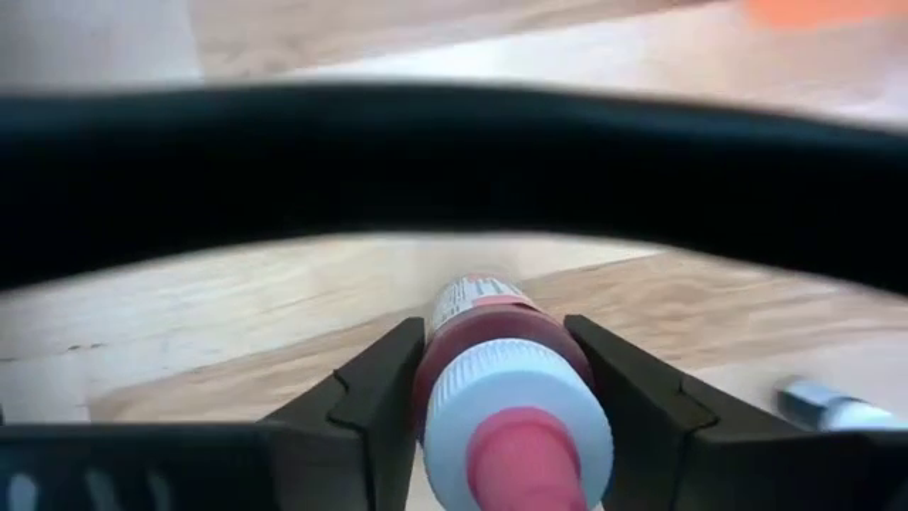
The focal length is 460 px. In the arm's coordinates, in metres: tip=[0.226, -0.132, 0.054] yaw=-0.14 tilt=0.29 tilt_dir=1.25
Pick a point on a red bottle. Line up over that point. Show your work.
Red bottle: pixel (495, 372)
Where the gripper would land: (499, 340)
Gap right in the picture: about -0.007 m
Gap up in the picture: about 0.005 m, after correcting for the viewing angle (in raw pixels, the point is below the landing spot)
Picture right, in the arm's axes = (cos(yaw), sin(yaw)) = (cos(-0.14), sin(-0.14)) = (0.990, -0.140)
Picture up, in the arm's axes = (-sin(yaw), cos(yaw)) = (0.140, 0.990)
Move = gap right * picture right + gap up * picture up = -0.007 * (0.990, -0.140) + 0.005 * (0.140, 0.990) = (-0.006, 0.006) m
Target = tip + move = (0.226, -0.132) + (-0.006, 0.006) = (0.220, -0.126) m
Distance to move = sqrt((-0.006)^2 + 0.006^2) = 0.008 m
Lined up before the move (within 0.02 m)? 0.008 < 0.02, so yes
